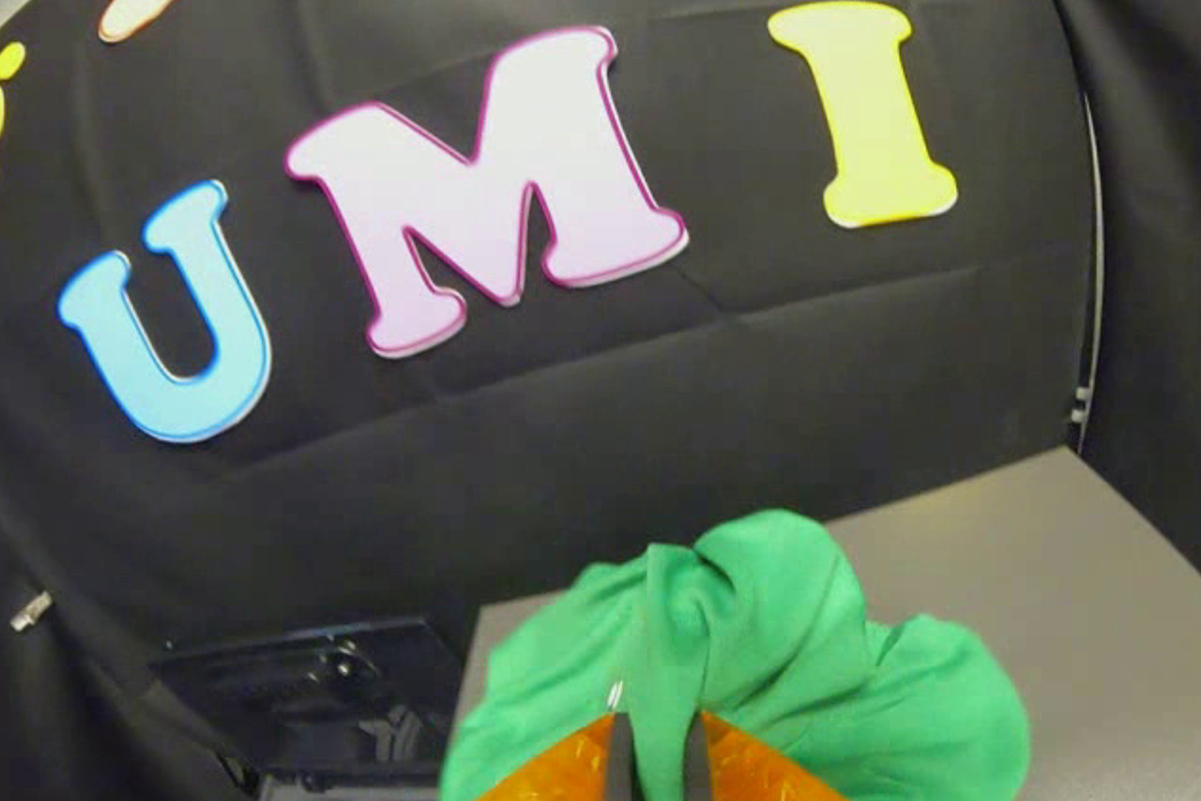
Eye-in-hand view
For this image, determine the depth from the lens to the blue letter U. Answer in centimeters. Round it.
60

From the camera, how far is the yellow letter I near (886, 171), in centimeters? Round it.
56

